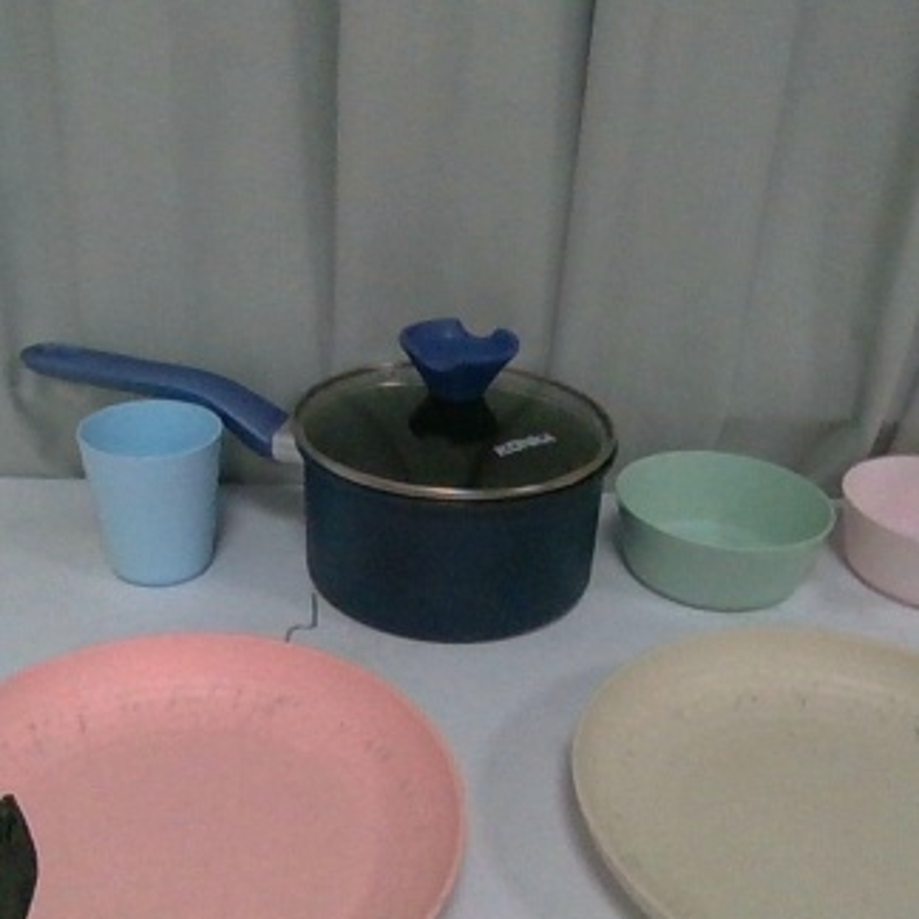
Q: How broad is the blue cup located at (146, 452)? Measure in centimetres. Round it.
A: around 7 cm
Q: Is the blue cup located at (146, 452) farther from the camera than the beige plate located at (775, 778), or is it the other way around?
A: the blue cup
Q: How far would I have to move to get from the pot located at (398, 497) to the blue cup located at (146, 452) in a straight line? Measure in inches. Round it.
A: around 7 in
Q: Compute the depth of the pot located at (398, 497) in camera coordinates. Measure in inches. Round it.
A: around 21 in
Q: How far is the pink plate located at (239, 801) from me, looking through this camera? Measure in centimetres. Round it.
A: around 47 cm
